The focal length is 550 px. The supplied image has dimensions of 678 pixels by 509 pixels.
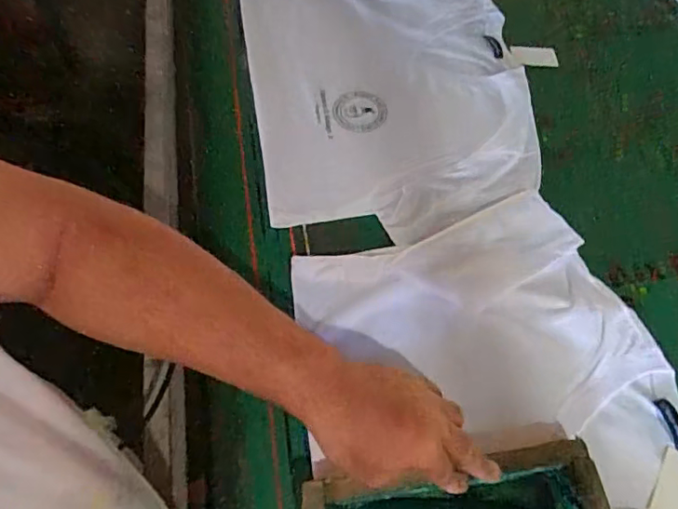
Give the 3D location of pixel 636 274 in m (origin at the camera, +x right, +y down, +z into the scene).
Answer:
(0.349, 0.022, 0.616)

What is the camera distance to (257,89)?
2.485 feet

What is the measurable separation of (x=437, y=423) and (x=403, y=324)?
0.157 meters

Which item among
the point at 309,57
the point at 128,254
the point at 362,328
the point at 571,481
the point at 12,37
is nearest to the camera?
the point at 128,254

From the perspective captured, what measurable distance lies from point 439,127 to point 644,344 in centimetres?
36.3

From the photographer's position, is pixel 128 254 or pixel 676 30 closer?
pixel 128 254

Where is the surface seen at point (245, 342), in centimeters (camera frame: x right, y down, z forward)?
(-6.8, 6.4, 41.8)

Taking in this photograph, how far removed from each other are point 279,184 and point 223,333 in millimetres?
306

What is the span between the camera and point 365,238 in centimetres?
64.8

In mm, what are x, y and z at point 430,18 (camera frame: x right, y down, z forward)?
(148, -376, 833)

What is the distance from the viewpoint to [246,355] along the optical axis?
417mm

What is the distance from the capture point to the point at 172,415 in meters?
0.565

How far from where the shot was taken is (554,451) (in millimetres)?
508

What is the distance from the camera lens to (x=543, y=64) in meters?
0.787

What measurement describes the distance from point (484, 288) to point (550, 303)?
0.073 meters

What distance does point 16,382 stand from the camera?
330 mm

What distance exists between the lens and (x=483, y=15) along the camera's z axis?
0.825 meters

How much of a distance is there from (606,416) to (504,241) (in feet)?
0.692

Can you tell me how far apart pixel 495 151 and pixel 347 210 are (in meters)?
0.213

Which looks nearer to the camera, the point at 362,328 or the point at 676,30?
the point at 362,328

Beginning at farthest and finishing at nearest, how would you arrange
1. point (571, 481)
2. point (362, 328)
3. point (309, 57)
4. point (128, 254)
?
point (309, 57)
point (362, 328)
point (571, 481)
point (128, 254)

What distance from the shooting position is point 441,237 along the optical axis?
2.066 feet

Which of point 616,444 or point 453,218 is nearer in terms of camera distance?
point 616,444
